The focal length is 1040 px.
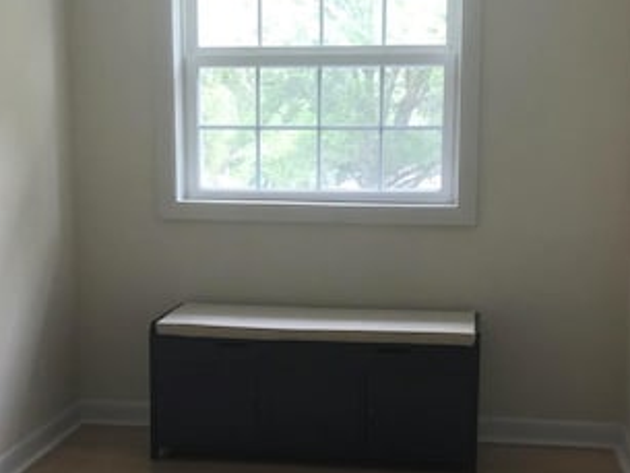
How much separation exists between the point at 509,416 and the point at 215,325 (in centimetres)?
113

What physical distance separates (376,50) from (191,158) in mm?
778

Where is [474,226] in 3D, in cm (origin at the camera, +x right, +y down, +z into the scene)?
(56, -3, 364)

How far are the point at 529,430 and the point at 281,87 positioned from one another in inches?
60.1

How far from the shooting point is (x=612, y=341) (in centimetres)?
363

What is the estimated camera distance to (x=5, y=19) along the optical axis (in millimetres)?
3246

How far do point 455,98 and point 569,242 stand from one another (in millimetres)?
643

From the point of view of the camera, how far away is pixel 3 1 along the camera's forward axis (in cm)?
323

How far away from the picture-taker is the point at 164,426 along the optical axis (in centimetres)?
344

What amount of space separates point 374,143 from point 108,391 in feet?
4.48

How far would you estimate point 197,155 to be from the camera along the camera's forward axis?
3.84 m

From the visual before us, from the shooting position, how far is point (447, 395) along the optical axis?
130 inches

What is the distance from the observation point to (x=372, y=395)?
11.0 ft

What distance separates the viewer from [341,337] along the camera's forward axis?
3.33 metres

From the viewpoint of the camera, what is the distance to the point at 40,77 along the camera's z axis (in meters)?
3.54

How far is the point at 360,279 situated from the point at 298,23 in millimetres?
941

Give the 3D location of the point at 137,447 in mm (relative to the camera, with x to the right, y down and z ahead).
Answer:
(-624, 741, 3604)

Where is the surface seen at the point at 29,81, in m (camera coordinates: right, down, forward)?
(-0.93, -0.50, 3.45)
